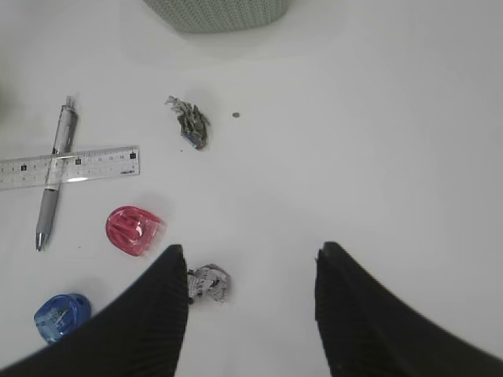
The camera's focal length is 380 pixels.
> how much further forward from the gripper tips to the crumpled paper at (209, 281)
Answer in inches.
5.2 in from the fingertips.
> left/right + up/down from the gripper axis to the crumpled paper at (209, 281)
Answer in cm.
The in-plane displacement from the gripper axis to the crumpled paper at (209, 281) amounts to 2.8 cm to the left and 12.0 cm down.
